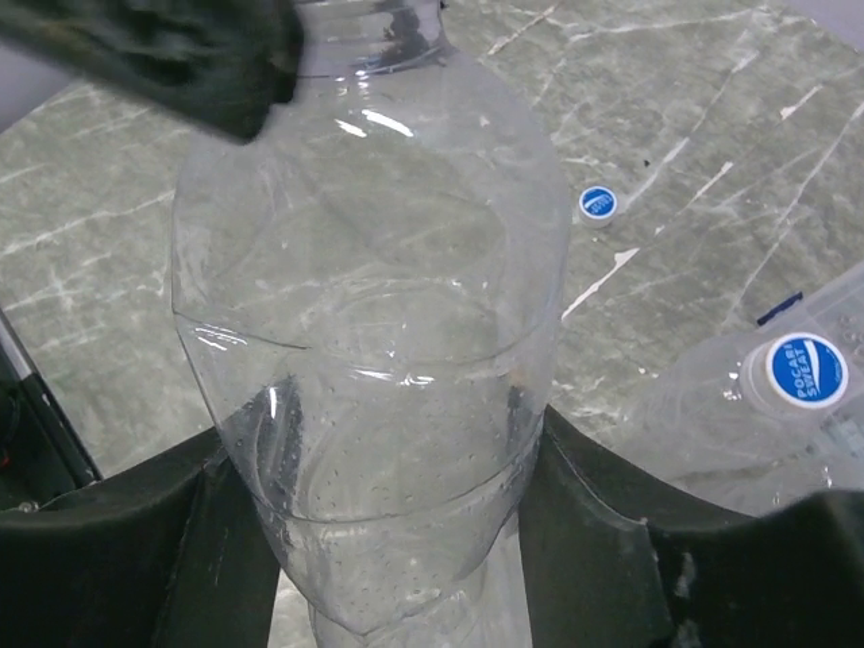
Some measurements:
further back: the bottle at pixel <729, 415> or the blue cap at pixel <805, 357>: the bottle
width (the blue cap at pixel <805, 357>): 2.8 cm
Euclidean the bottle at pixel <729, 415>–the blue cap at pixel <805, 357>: 4.5 cm
